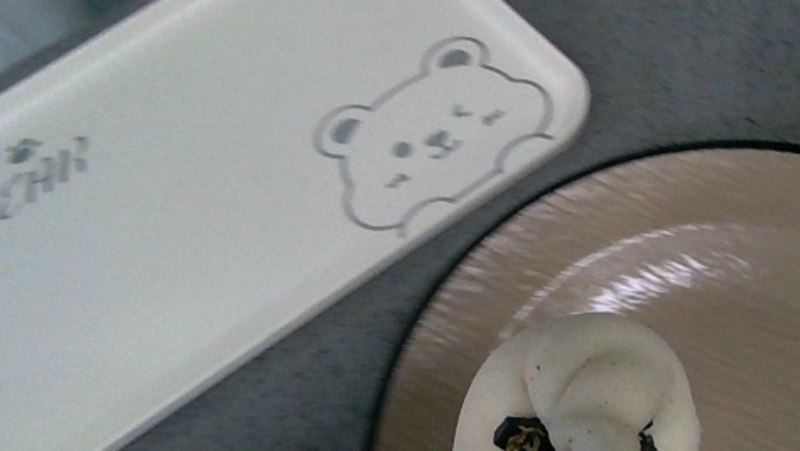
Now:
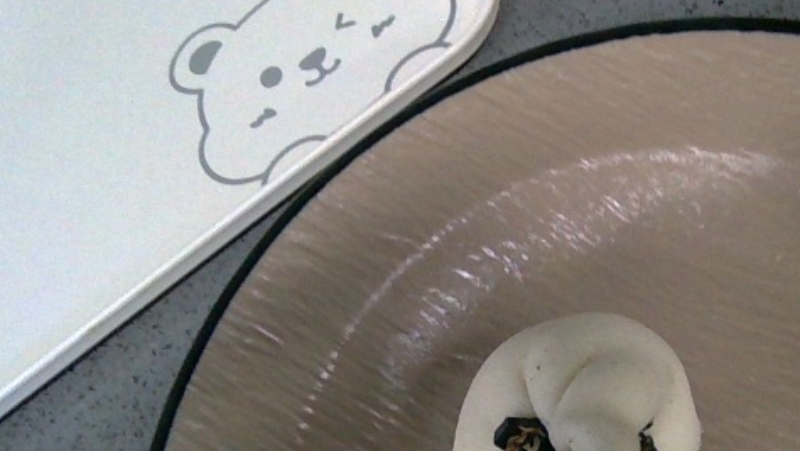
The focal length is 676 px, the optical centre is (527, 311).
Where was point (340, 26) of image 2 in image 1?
[458, 115]
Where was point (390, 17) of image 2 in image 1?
[498, 111]
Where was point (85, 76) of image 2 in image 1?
[241, 139]
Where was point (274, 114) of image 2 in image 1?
[406, 178]
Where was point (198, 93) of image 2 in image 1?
[341, 158]
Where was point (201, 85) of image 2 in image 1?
[344, 152]
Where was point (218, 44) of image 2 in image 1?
[356, 121]
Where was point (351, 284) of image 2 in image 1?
[504, 305]
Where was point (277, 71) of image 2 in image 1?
[407, 146]
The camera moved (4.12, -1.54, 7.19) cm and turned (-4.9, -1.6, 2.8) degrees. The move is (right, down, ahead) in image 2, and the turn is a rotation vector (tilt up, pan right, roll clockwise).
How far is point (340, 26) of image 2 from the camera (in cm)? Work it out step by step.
In image 1: (458, 115)
Lens distortion: small
Corrected for the turn = (458, 115) rotated by (4.9, 1.6, -2.8) degrees = (464, 55)
Shift in x = 464 - 340 = 124 px
Pixels from centre = 464 - 527 = -63 px
Depth = (focal length * move right - pixels from centre * move ahead) / shift = (676 * 4.12 - (-63) * 7.19) / 124 = (2785.12 - (-452.97)) / 124 = 3238.09 / 124 = 26.1 cm
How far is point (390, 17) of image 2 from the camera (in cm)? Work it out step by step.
In image 1: (498, 111)
Lens distortion: small
Corrected for the turn = (498, 111) rotated by (4.9, 1.6, -2.8) degrees = (505, 48)
Shift in x = 505 - 390 = 115 px
Pixels from centre = 505 - 527 = -22 px
Depth = (focal length * move right - pixels from centre * move ahead) / shift = (676 * 4.12 - (-22) * 7.19) / 115 = (2785.12 - (-158.18)) / 115 = 2943.3 / 115 = 25.6 cm
